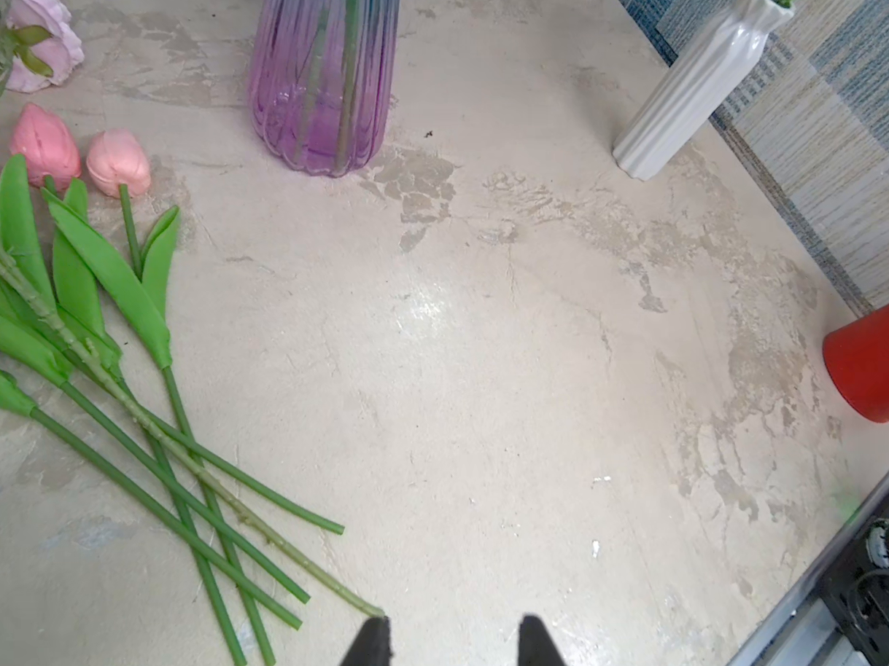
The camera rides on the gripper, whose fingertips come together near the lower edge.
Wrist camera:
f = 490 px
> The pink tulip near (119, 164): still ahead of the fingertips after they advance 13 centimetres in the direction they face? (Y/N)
Y
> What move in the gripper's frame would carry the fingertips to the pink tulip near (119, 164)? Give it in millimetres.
212 millimetres to the left / 55 millimetres up / 264 millimetres forward
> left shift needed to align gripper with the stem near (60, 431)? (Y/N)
Y
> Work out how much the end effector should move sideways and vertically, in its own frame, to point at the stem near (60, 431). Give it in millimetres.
207 millimetres to the left / 56 millimetres down
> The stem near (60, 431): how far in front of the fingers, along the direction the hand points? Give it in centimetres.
15.1 centimetres
